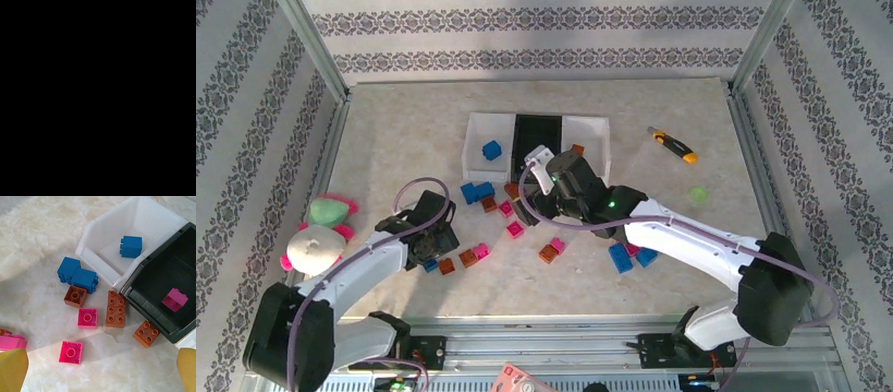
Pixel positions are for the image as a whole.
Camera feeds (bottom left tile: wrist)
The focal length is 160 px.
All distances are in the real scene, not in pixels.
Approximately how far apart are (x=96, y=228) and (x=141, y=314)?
0.598 feet

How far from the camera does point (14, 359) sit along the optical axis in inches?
3.21

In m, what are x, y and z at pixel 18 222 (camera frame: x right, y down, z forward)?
(-0.199, -0.179, 0.405)

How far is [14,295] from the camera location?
1.028 ft

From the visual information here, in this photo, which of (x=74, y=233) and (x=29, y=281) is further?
(x=74, y=233)

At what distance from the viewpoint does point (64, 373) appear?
9.89 inches

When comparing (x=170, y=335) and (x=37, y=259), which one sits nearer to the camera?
(x=170, y=335)

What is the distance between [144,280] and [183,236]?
0.104 m

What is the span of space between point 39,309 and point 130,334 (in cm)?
17.1

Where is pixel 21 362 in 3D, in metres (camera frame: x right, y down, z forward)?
(-0.042, 0.037, 0.088)

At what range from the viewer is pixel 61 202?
0.438m

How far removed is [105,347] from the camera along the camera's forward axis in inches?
10.59

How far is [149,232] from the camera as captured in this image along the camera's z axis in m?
0.363

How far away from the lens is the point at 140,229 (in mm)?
377

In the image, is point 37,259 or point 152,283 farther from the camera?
point 37,259

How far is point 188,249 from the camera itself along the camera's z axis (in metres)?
0.313

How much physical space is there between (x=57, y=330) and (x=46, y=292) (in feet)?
0.265
